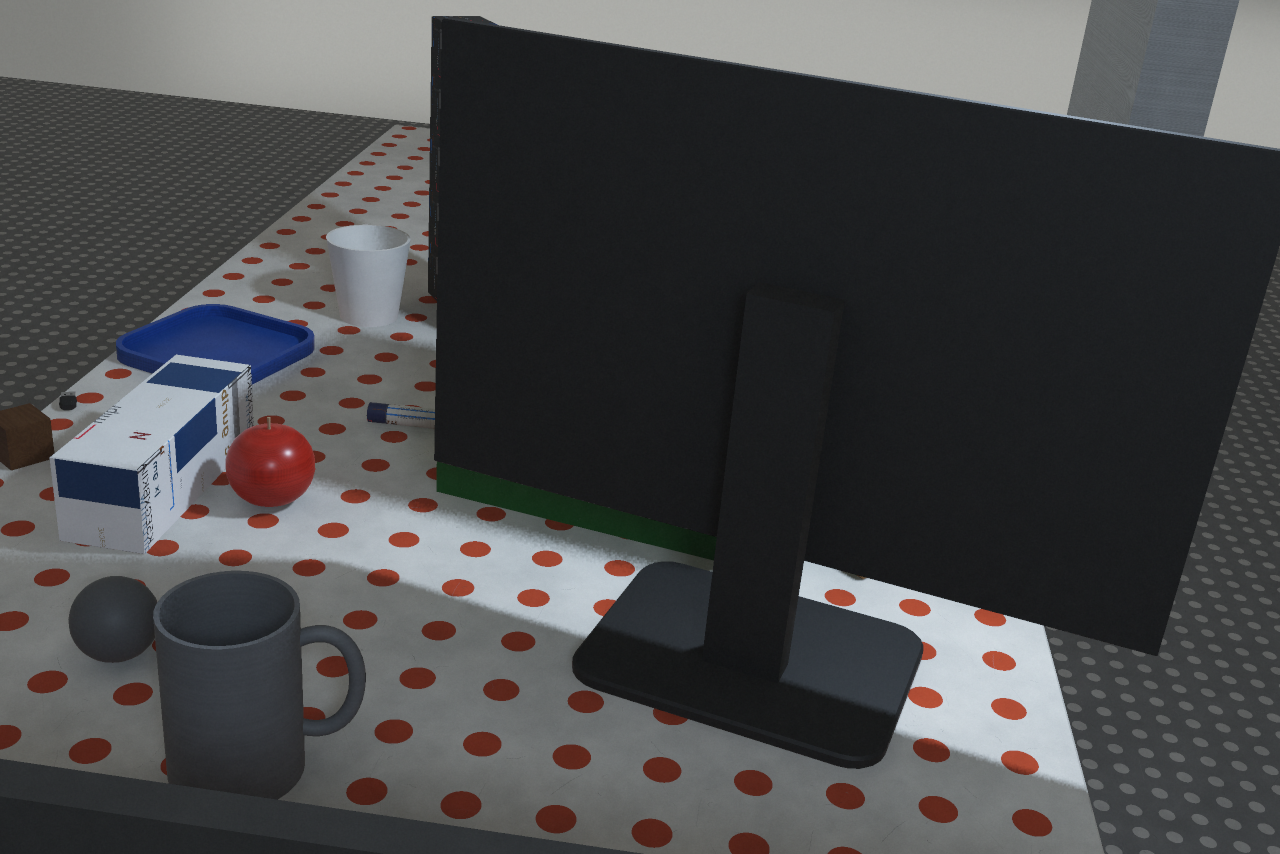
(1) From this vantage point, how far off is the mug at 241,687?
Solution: 75.3 cm
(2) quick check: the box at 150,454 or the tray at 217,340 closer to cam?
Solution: The box
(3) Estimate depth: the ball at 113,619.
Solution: 87.4 cm
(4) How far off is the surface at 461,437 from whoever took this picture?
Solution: 98.2 cm
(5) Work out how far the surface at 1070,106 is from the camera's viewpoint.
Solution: 396.3 cm
